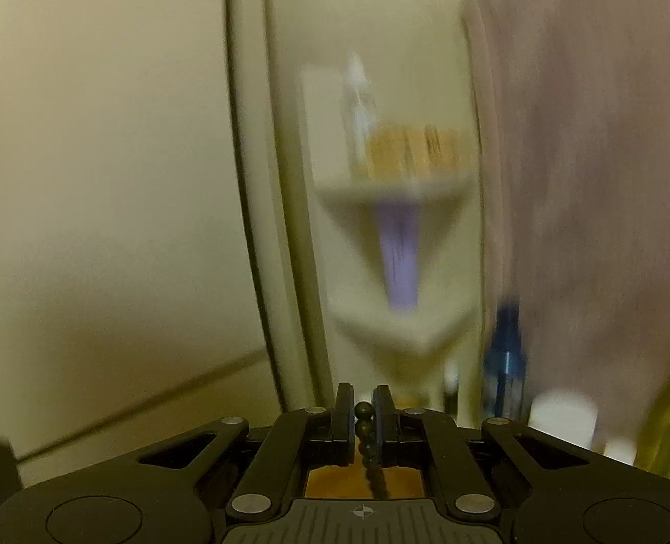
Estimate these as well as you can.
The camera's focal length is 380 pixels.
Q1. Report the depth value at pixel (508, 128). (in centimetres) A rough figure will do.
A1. I'd say 28 cm.

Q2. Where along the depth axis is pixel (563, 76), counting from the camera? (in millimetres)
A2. 226 mm.

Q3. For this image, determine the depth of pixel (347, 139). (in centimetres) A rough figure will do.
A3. The camera is 36 cm from pixel (347, 139).

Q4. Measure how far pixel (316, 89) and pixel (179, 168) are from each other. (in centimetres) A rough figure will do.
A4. 25 cm

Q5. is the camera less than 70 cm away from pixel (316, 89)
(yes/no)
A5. Yes

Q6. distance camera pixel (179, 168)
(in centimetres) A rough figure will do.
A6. Somewhere near 48 cm.

